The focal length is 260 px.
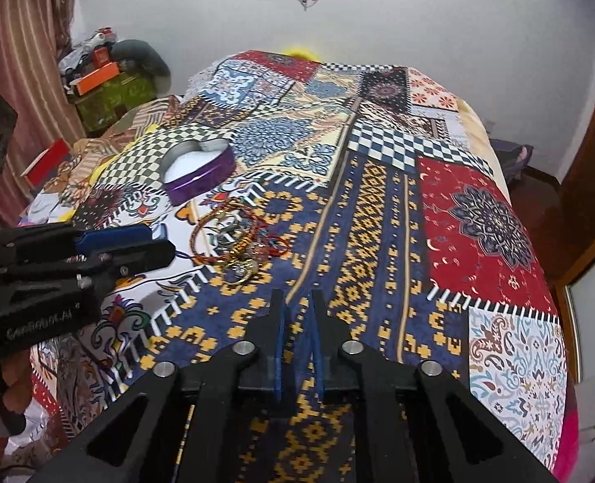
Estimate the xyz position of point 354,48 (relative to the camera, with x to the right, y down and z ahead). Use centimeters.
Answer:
(32.0, -104.9, 107.4)

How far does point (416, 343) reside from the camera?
13.2 cm

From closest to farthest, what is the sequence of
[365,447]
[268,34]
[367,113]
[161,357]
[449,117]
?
[365,447]
[161,357]
[367,113]
[449,117]
[268,34]

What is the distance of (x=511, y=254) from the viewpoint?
182 millimetres

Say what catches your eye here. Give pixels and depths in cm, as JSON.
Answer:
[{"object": "patchwork bedspread", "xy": [383, 218], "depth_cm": 21.3}]

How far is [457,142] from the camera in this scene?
43.5 cm

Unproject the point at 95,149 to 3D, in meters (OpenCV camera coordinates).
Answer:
(-0.794, -0.360, 0.725)

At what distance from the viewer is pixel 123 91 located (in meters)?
1.117

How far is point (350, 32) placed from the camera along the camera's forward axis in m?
1.007

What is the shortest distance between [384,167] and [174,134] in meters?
0.354

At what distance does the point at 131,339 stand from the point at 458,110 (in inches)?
29.42

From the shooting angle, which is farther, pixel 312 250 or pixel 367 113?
pixel 367 113

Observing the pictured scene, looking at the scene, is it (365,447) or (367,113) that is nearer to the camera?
(365,447)

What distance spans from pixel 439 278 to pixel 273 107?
20.24 inches

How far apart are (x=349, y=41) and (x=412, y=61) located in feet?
1.204

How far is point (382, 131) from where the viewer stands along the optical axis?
0.312 meters

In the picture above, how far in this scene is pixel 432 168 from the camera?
0.278 metres

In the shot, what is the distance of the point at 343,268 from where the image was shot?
6.49 inches
